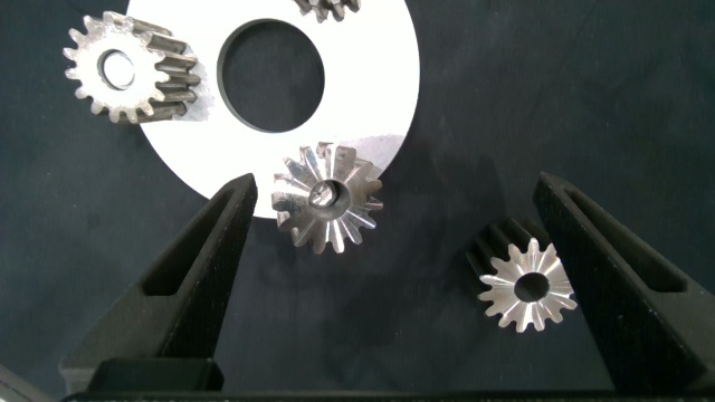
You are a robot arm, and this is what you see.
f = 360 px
Prompt: What depth would a depth sensor at the camera report for the smaller gear at [526, 287]?
a: 11.1 centimetres b: 17.6 centimetres c: 7.0 centimetres
Response: b: 17.6 centimetres

Prompt: How far from the camera would you say the larger gear at [327, 210] is?
a: 46.4 centimetres b: 14.0 centimetres c: 25.5 centimetres
Response: b: 14.0 centimetres

Prompt: What distance separates pixel [477, 29] from the camera?
a: 16.6 centimetres b: 29.6 centimetres c: 52.9 centimetres
Response: a: 16.6 centimetres

Prompt: Please report how much more distance separates the camera from pixel [164, 216] than from pixel [421, 28].
a: 0.7 centimetres b: 0.3 centimetres c: 1.4 centimetres d: 3.0 centimetres
Response: d: 3.0 centimetres

